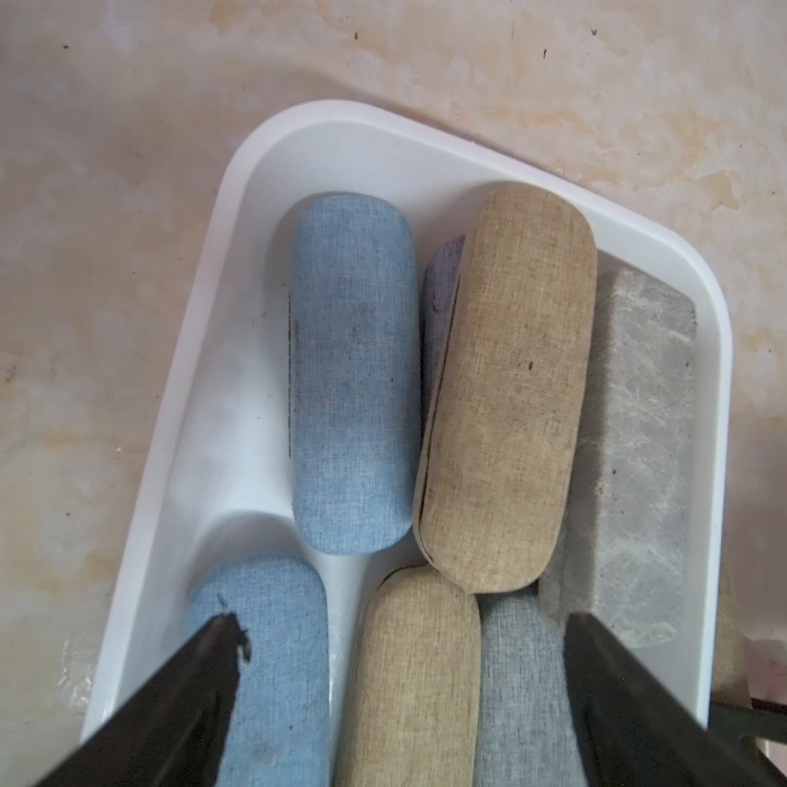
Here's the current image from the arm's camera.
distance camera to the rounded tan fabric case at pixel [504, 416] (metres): 0.173
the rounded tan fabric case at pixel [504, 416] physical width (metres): 0.061
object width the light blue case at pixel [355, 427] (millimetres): 60
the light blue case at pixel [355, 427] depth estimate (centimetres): 19.7
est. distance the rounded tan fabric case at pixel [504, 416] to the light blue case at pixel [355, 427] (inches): 2.6
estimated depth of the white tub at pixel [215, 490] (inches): 8.2
